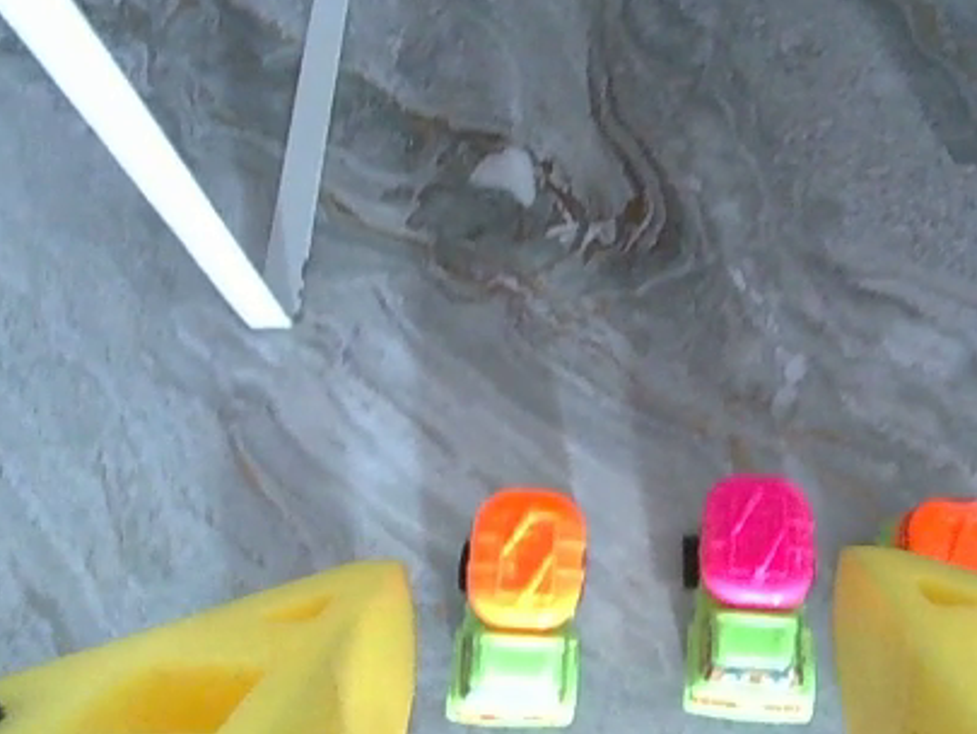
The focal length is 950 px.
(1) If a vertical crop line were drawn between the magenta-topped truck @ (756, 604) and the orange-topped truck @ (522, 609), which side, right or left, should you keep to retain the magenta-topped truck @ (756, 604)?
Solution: Right.
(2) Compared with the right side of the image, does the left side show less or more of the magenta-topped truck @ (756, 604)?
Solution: Less.
